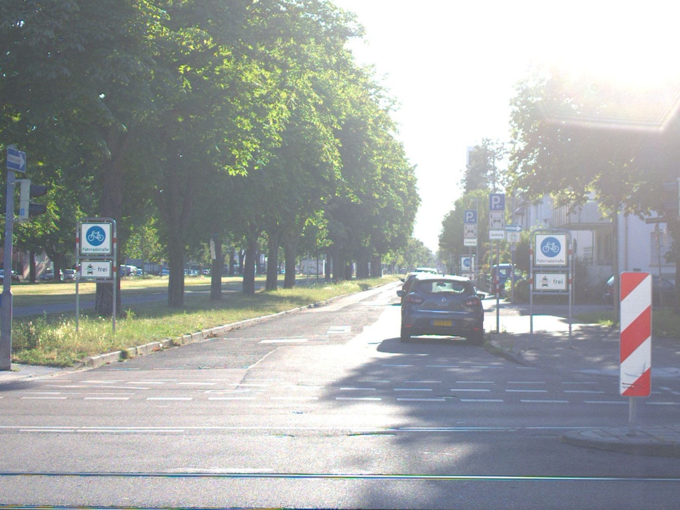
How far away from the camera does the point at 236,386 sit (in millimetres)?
18601

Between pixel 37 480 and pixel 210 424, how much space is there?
4.03 m

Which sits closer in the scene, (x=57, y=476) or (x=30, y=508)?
(x=30, y=508)

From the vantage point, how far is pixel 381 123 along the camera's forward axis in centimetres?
6960

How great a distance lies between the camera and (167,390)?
58.6 feet

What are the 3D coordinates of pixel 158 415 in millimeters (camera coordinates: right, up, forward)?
(-1853, -1631, 14887)

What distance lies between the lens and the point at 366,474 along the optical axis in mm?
10232

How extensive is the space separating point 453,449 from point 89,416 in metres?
4.54

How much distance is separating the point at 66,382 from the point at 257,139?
79.3 ft

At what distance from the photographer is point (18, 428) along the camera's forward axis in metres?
13.4

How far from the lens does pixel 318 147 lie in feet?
195

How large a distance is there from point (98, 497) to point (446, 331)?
2105cm

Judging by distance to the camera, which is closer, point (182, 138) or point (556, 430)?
point (556, 430)

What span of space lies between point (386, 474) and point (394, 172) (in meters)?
64.2

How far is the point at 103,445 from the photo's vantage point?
1198 cm

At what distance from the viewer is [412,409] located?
51.5 feet

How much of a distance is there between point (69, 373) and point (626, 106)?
52.8 feet

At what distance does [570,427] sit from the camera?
45.2 ft

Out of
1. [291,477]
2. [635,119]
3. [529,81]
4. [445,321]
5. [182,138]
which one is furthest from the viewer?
[529,81]

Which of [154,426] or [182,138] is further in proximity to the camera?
[182,138]

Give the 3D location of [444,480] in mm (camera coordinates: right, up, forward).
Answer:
(726, -1556, 10113)

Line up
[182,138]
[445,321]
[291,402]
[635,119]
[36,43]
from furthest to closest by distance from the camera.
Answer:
[182,138] > [635,119] > [445,321] > [36,43] > [291,402]

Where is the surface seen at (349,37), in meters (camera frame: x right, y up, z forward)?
(0.24, 5.48, 36.88)
